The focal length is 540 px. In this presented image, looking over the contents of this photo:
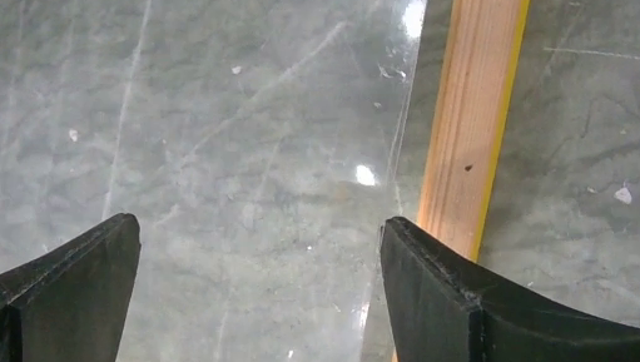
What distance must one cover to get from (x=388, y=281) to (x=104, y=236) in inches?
2.79

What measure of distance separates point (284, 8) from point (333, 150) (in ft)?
0.177

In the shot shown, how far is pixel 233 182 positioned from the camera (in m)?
0.217

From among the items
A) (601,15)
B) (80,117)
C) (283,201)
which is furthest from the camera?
(80,117)

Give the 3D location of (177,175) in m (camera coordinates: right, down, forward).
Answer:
(-0.061, -0.002, 0.229)

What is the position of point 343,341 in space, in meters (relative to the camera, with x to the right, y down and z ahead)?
(0.009, 0.061, 0.212)

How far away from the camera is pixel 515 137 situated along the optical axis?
170 millimetres

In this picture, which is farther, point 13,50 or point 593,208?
point 13,50

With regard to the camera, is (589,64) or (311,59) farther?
(311,59)

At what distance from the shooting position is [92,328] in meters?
0.112

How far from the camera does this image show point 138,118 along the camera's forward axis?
231 millimetres

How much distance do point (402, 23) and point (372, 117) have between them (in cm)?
3.2

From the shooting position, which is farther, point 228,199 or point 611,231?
point 228,199

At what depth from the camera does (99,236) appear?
0.120 meters

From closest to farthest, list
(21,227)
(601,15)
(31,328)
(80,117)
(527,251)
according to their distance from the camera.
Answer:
(31,328)
(601,15)
(527,251)
(80,117)
(21,227)

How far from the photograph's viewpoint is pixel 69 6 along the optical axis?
234 millimetres

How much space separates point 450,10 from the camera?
0.169 meters

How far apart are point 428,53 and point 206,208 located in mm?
111

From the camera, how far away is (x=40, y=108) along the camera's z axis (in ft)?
0.840

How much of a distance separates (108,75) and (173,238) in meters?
0.078

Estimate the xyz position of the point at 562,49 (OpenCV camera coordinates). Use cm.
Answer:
(7.0, -3.8, 16.0)

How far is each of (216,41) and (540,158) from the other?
0.122 m

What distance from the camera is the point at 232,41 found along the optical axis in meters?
0.204
